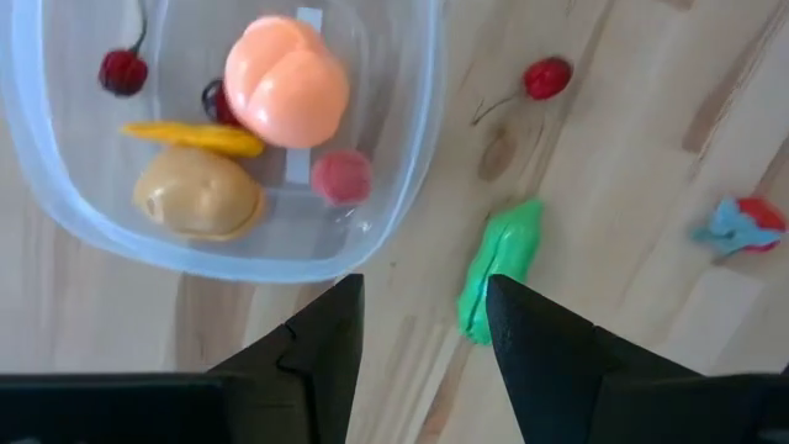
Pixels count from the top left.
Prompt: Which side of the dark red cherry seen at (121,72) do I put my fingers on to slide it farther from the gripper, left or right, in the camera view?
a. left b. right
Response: b

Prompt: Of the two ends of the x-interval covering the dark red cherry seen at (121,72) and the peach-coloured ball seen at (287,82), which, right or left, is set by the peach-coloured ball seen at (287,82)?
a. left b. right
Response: b

